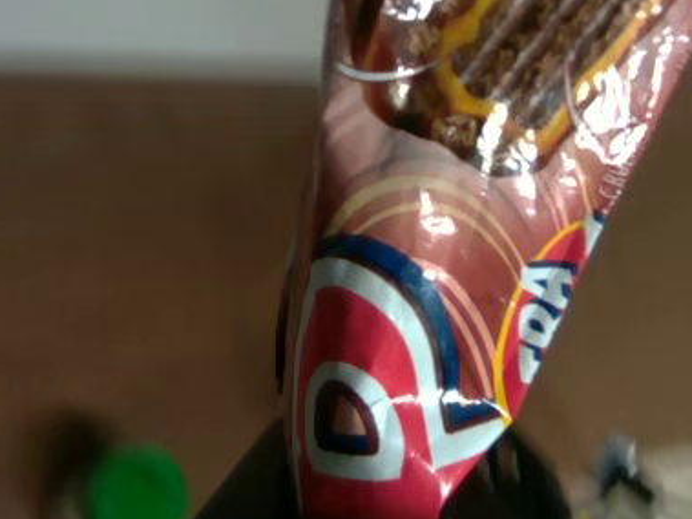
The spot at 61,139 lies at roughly 0.575 m from the camera.
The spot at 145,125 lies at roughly 0.660 m from the camera.
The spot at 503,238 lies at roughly 0.067 m from the camera.
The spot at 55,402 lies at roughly 0.460 m from the camera.
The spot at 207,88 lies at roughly 0.761 m from the camera.
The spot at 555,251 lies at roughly 0.069 m from the camera.
